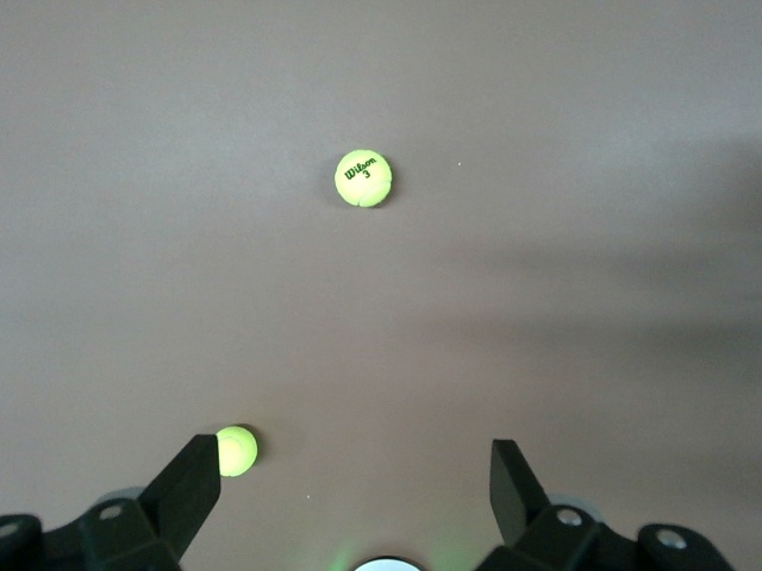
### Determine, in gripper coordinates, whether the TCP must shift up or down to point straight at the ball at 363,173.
up

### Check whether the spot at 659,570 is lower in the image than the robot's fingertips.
yes

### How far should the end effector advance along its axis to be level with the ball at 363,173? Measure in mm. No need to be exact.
390mm

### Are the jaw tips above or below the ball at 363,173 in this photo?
below

